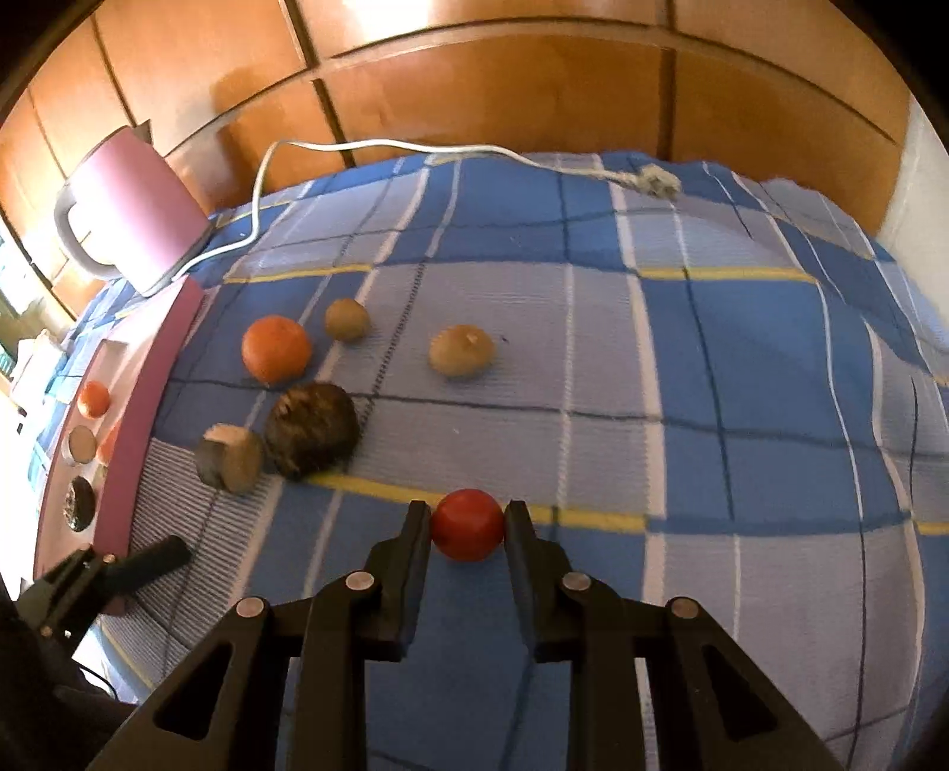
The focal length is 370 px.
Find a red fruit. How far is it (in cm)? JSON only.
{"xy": [466, 534], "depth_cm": 11.5}
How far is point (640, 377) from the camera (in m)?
0.160
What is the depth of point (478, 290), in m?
0.209
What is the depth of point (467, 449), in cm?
15.6
